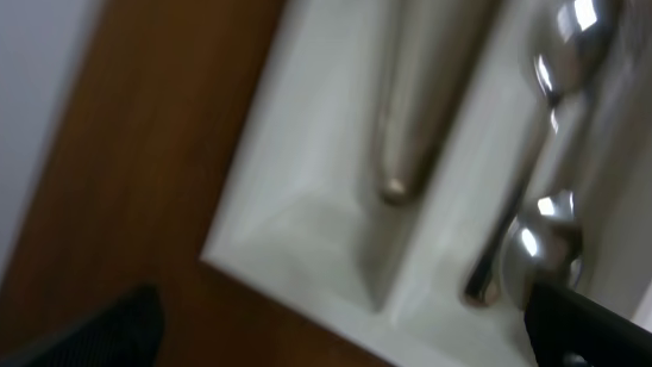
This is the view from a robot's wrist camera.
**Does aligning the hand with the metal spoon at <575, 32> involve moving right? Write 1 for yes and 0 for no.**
1

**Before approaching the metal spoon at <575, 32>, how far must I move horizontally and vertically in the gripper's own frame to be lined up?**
You'd move 128 mm right and 44 mm up.

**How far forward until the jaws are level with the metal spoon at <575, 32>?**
Looks like 156 mm.

